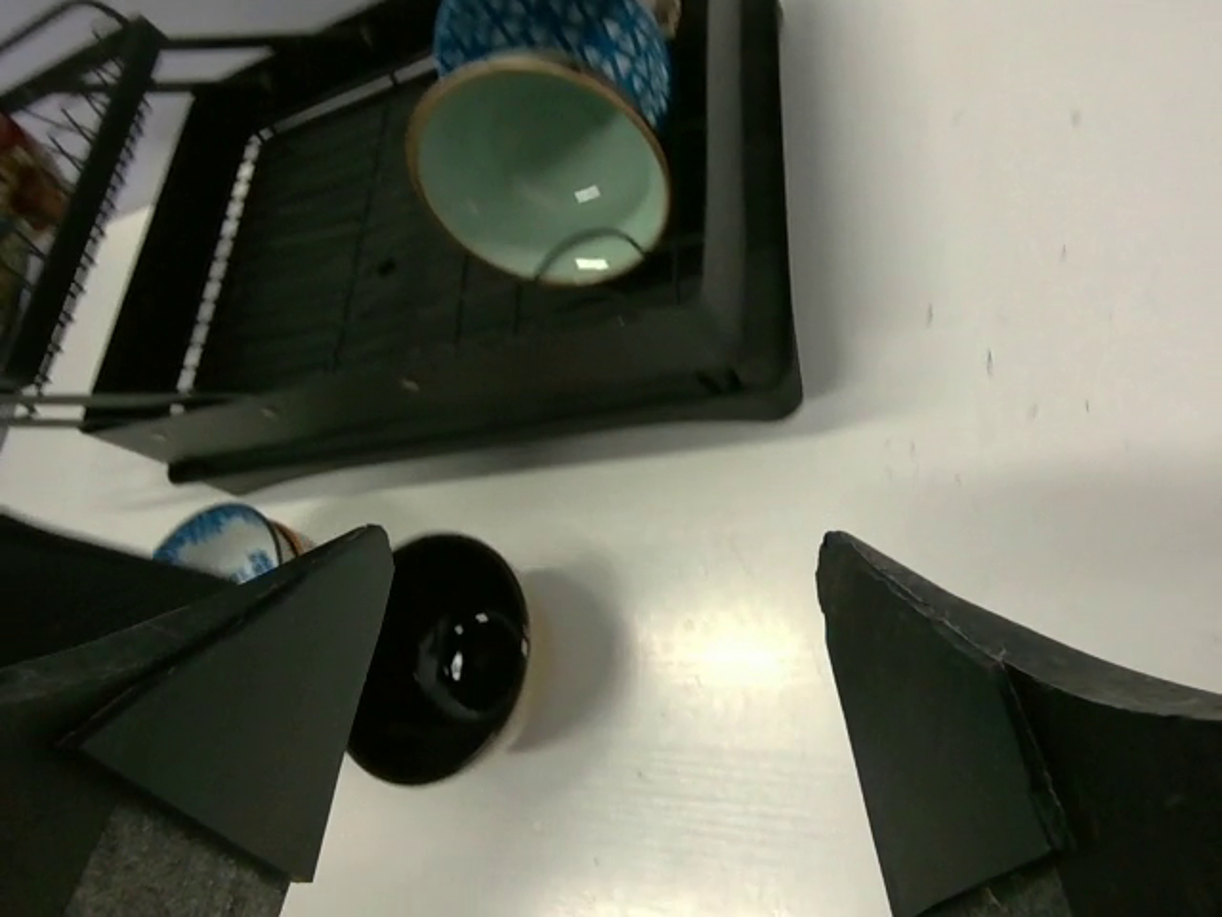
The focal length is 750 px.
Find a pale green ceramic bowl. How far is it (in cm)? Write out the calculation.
Pixel: (537, 167)
Endpoints: (449, 77), (636, 265)
Span in the image = √((636 − 449)² + (265 − 77)²) = 265 px
Physical span ≈ 11.8 cm
Distance from the camera = focal length × physical span / span in the image = 750 × 11.8 / 265 = 33.4 cm
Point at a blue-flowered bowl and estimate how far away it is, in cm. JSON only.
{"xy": [613, 39], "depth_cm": 34.9}
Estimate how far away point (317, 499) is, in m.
0.490
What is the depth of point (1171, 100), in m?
0.340
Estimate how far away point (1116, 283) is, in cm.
32.3
